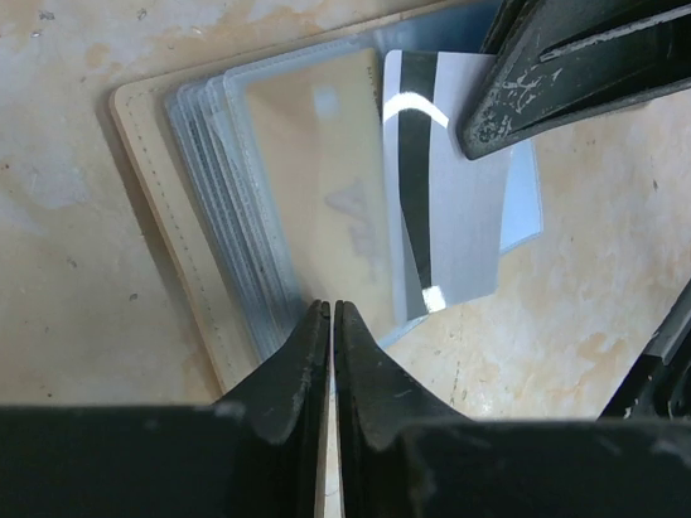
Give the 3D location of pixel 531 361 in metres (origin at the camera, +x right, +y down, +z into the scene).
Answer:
(0.087, 0.048, 0.257)

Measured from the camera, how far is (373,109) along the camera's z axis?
164mm

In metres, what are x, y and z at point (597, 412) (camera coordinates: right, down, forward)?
(0.138, 0.084, 0.303)

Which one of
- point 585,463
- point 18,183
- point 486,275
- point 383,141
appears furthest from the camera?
point 486,275

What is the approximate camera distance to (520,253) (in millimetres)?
243

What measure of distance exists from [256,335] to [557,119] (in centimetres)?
11.9

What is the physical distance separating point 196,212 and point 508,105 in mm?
104

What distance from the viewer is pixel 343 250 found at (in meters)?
0.16

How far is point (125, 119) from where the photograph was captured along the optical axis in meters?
0.13

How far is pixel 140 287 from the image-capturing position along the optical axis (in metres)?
0.14

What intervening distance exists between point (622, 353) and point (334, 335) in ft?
0.83

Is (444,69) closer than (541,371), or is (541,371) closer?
(444,69)

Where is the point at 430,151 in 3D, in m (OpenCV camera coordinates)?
(0.028, -0.035, 0.178)

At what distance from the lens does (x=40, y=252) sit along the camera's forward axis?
125 millimetres

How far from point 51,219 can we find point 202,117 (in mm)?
43

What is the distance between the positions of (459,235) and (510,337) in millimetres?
74

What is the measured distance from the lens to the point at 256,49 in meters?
0.15

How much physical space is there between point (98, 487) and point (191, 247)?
0.373ft

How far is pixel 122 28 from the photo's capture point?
13.0cm

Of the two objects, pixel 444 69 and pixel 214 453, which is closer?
pixel 214 453

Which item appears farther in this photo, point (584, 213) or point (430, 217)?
point (584, 213)

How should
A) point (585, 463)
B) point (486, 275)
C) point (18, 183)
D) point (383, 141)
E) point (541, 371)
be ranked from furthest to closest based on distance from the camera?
1. point (541, 371)
2. point (486, 275)
3. point (383, 141)
4. point (18, 183)
5. point (585, 463)

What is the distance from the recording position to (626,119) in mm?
291
